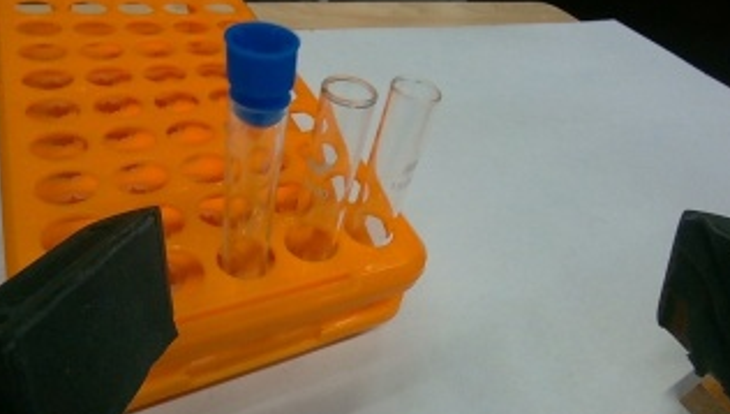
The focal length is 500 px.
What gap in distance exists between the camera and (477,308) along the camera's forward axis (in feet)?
0.74

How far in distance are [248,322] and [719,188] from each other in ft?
1.16

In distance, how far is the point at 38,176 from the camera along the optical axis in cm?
16.4

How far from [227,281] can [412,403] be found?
0.09 metres

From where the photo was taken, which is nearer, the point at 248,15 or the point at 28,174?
the point at 28,174

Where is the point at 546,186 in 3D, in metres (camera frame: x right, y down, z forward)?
(0.112, -0.013, 0.309)

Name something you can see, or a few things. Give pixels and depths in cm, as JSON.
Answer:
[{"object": "orange rack", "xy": [112, 139], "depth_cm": 18.9}, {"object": "blue-capped tube", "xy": [259, 151], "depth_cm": 12.6}]

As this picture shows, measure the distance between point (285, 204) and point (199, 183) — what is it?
0.03m

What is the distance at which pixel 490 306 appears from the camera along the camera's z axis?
0.23m

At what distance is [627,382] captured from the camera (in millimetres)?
212

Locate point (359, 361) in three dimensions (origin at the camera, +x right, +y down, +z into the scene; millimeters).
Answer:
(-2, 60, 193)

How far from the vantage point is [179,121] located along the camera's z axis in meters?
0.20

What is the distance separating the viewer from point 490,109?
36.5 centimetres

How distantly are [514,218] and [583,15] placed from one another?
3.618 ft

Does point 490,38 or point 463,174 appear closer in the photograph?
point 463,174

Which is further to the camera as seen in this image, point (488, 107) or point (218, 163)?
point (488, 107)

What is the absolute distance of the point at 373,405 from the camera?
0.595 feet

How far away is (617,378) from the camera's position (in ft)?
0.70
